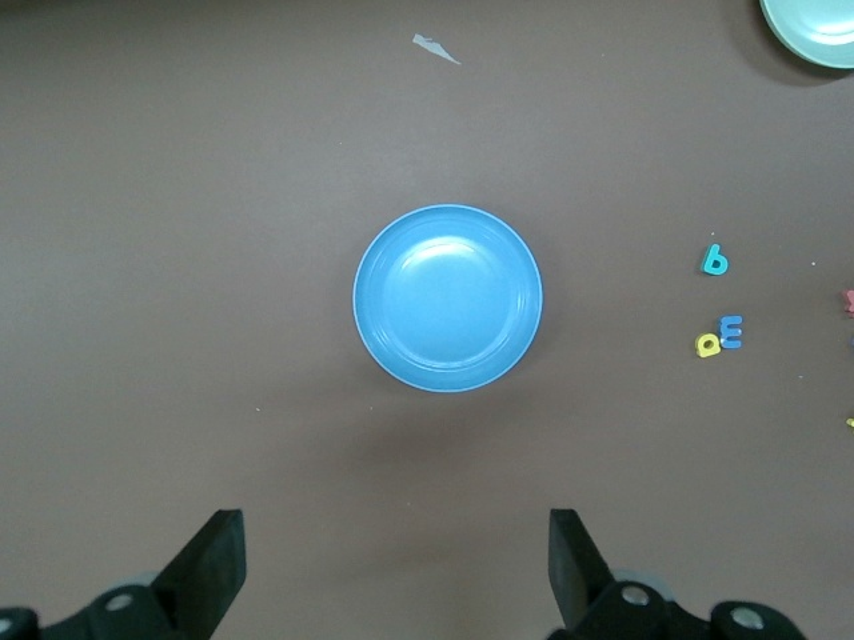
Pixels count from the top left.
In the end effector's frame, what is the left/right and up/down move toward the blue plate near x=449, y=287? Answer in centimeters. 2.9 cm right, 6.9 cm up
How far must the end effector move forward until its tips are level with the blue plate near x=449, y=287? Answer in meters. 0.400 m
